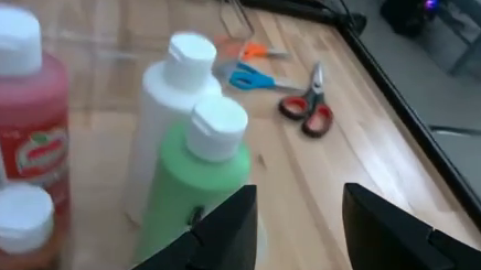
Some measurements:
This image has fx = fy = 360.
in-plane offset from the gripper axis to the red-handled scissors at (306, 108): right: 3.2 cm, down: 7.1 cm
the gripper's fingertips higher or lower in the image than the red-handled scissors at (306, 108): lower
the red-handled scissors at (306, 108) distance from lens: 48.9 cm
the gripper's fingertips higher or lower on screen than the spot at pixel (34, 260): higher
